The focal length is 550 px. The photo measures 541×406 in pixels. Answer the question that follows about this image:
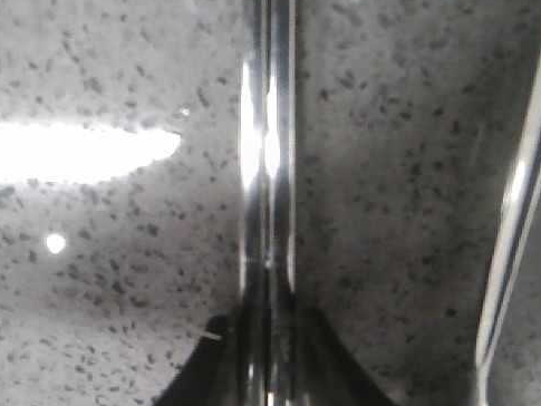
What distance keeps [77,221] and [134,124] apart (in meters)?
0.025

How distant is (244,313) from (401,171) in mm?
46

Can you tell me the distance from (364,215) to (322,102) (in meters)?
0.026

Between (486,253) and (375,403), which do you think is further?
(486,253)

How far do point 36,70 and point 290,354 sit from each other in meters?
0.080

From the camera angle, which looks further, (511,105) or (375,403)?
(511,105)

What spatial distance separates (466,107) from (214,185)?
5.3 centimetres

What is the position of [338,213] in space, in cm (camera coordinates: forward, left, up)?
(11.7, -1.4, -0.2)

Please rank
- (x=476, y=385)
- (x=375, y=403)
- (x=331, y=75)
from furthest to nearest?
(x=476, y=385)
(x=331, y=75)
(x=375, y=403)

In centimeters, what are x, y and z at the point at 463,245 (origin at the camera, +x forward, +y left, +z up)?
(12.1, -4.2, -0.9)

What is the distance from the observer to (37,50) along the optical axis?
10.4 centimetres

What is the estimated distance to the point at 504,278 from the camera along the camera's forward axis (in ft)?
0.406

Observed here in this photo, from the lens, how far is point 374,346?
0.421 ft

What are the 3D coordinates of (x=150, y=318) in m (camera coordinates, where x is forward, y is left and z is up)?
(0.123, 0.027, -0.026)

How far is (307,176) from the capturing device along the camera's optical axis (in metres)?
0.114

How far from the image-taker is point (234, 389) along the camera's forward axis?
0.094 m

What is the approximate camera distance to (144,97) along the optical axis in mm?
108

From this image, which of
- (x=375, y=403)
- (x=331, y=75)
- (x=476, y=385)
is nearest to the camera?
(x=375, y=403)

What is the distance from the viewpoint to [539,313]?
0.128m

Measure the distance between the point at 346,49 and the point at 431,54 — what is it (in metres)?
0.016

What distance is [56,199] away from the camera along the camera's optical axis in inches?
4.46

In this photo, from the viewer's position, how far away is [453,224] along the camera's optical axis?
0.119 m

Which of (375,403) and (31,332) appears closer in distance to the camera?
(375,403)
